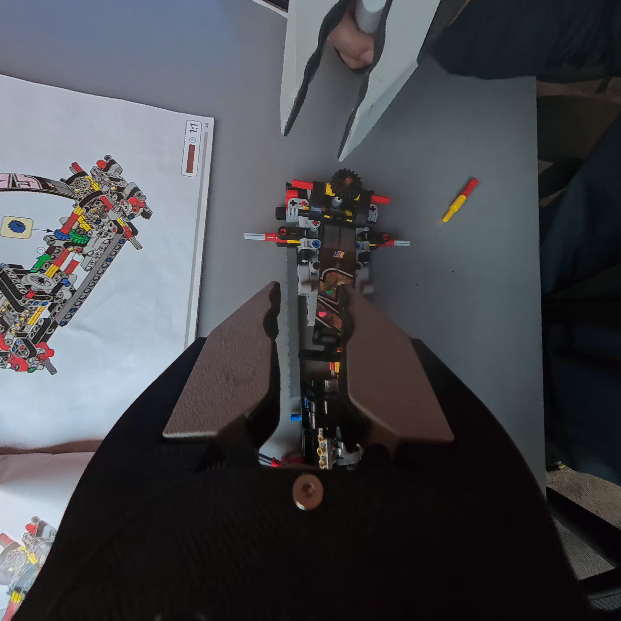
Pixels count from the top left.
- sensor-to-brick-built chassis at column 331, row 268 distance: 0.168 m
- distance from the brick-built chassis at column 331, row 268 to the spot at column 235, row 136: 0.146 m
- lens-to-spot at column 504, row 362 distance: 0.246 m
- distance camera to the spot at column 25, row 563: 0.143 m
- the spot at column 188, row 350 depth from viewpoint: 0.089 m
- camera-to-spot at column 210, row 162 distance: 0.206 m
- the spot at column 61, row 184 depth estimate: 0.183 m
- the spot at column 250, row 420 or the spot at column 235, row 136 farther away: the spot at column 235, row 136
